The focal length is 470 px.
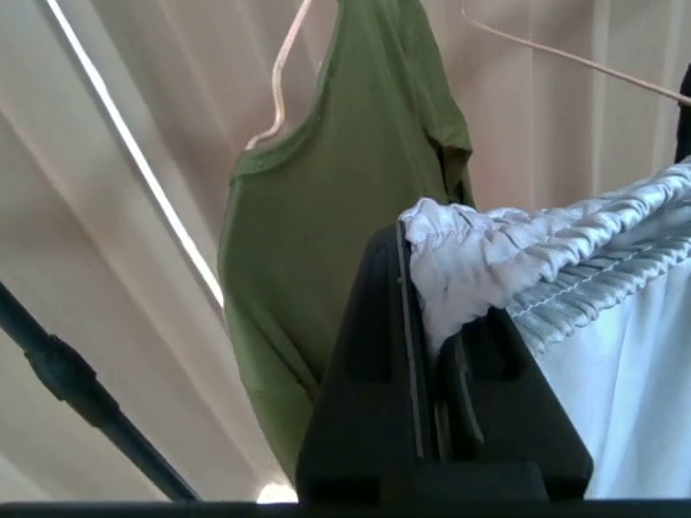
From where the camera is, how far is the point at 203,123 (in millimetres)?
543

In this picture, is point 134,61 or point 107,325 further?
point 107,325

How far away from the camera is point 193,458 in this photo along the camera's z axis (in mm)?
810

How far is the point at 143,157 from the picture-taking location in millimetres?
529

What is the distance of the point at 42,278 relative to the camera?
0.57 m

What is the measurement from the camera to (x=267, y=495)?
956 millimetres

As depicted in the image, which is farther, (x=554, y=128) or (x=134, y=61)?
(x=554, y=128)

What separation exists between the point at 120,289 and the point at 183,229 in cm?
12.0

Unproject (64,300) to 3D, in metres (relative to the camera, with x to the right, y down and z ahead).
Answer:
(-0.340, 0.050, 0.589)

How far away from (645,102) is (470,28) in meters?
0.38

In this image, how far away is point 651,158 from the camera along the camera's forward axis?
0.83m

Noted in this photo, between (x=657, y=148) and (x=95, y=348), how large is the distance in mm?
976

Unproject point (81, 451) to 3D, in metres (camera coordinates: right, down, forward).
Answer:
(-0.391, 0.287, 0.718)

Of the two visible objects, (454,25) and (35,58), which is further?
(454,25)

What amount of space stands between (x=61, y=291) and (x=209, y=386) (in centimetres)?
25.5

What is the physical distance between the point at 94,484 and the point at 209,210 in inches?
19.86

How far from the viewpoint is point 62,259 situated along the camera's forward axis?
56.8cm

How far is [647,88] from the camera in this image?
0.73m

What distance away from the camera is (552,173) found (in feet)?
2.51

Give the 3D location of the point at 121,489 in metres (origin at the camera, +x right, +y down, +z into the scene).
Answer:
(-0.365, 0.380, 0.787)

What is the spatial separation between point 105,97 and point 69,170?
3.57 inches
